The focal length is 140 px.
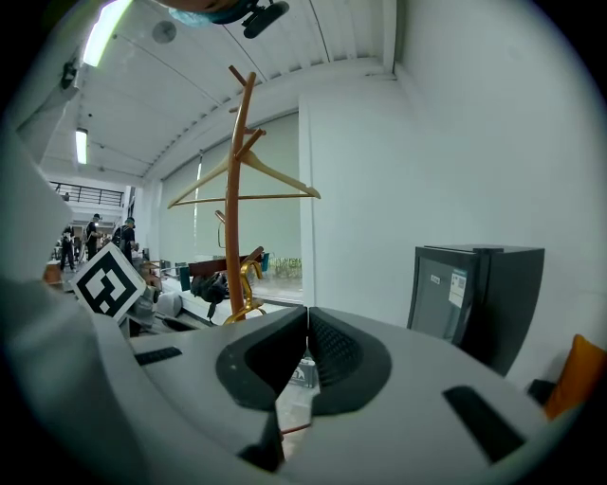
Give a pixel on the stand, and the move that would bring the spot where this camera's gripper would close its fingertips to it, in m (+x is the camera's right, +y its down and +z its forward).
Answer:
(233, 188), offset (-0.174, -0.174, 0.215)

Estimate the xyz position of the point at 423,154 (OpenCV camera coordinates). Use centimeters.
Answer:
(85.0, -60.7, 78.7)

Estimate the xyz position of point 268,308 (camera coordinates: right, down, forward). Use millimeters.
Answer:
(-402, 742, 1385)

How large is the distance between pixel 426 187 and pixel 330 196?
2.270ft

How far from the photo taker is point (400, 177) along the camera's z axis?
0.854 m

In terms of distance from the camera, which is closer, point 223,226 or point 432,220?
point 432,220

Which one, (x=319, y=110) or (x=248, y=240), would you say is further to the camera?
(x=248, y=240)

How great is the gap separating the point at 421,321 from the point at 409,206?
2.326 ft

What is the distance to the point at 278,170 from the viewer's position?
1369 millimetres

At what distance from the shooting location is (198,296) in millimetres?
1470

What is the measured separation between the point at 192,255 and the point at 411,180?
2789 millimetres

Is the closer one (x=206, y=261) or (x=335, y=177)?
(x=206, y=261)

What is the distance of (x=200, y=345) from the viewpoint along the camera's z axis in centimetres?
4.9

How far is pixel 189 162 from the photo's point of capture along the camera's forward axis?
1976 millimetres

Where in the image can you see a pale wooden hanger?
[256, 175]

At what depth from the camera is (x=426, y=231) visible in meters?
0.797

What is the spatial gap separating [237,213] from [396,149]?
1151 millimetres

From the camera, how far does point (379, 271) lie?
2.950 ft

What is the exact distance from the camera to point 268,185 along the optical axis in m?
1.399
